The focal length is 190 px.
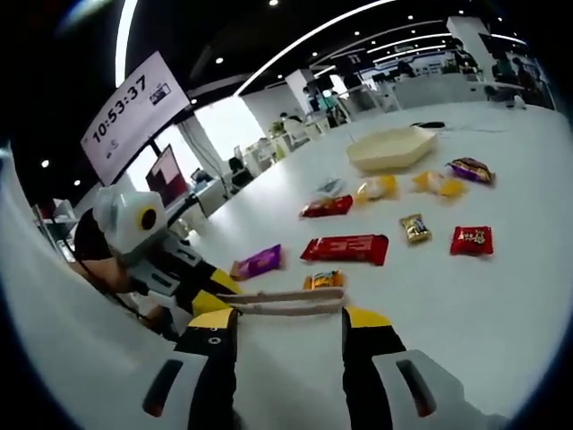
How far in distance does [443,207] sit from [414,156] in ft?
0.428

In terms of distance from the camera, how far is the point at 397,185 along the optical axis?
250mm

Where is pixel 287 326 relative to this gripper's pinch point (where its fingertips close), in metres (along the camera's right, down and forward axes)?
(-0.014, 0.041, 0.029)

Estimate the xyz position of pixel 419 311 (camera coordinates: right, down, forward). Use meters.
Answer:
(0.096, 0.066, 0.106)

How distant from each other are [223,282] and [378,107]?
2.158 m

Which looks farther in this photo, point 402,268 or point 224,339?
point 402,268

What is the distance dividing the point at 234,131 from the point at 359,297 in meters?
5.498

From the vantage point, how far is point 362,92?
155.5 cm

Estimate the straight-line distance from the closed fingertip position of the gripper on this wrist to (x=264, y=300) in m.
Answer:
0.060

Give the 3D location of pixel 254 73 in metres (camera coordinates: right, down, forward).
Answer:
(-0.942, -3.962, 3.805)

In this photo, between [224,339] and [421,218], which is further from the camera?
[421,218]

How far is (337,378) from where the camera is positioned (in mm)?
96

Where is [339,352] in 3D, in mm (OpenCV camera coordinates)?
(37, 97, 114)

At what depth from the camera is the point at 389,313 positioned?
120 mm

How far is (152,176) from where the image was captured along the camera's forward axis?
2.451ft

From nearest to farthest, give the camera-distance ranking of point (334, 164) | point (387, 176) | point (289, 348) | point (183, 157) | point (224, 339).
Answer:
1. point (224, 339)
2. point (289, 348)
3. point (387, 176)
4. point (334, 164)
5. point (183, 157)

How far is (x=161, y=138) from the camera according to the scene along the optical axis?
3646mm

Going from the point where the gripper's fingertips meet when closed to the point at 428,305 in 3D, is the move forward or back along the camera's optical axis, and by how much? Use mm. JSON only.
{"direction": "back", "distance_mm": 23}

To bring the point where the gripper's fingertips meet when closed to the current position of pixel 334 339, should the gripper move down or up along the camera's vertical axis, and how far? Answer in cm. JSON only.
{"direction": "down", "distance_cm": 3.7}

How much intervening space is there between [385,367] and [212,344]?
72 millimetres

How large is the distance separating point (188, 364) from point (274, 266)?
0.613 ft

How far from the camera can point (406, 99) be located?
730mm

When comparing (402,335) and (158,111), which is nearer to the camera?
(402,335)

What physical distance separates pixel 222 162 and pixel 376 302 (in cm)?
515.1

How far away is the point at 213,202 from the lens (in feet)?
7.338

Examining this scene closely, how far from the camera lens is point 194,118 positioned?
4.071 meters

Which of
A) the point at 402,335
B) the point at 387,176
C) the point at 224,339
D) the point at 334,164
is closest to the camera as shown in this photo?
the point at 224,339
